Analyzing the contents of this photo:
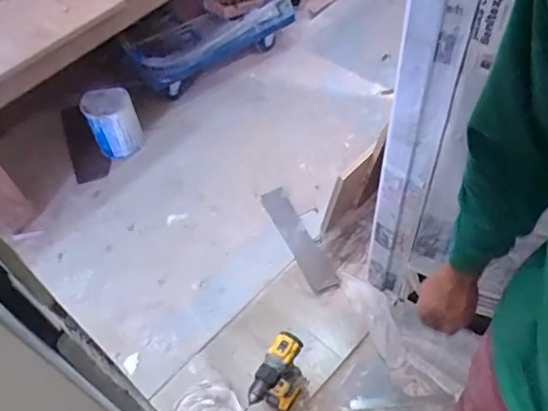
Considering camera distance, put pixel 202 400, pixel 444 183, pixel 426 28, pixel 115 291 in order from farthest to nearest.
1. pixel 115 291
2. pixel 202 400
3. pixel 444 183
4. pixel 426 28

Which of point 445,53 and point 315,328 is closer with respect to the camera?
point 445,53

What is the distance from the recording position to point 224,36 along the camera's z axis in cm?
192.2

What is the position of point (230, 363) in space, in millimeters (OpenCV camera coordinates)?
(-117, 427, 1361)

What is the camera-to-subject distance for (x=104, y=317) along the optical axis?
156.3 centimetres

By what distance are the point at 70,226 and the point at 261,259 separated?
0.703 m

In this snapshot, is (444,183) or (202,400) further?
(202,400)

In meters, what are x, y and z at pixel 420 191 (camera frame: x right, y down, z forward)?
(0.308, -0.029, 1.062)

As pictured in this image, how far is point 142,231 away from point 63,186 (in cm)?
41.0

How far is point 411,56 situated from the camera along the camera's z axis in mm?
857

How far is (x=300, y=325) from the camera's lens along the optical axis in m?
1.419

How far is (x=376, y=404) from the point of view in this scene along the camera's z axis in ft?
4.248

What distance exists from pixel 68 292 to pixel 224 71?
98.4 cm

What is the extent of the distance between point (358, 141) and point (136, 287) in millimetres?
921

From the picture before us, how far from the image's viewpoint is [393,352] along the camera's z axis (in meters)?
1.345

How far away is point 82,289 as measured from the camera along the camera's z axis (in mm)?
1526

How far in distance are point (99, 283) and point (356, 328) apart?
77.3 centimetres

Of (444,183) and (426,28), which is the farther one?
(444,183)

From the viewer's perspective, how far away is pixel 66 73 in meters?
1.493

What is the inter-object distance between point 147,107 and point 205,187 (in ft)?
1.170

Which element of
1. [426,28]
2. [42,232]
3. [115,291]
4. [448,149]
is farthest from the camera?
[42,232]

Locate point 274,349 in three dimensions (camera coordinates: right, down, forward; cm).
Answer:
(0.1, 32.3, 112.5)

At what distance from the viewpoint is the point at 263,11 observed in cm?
196.6
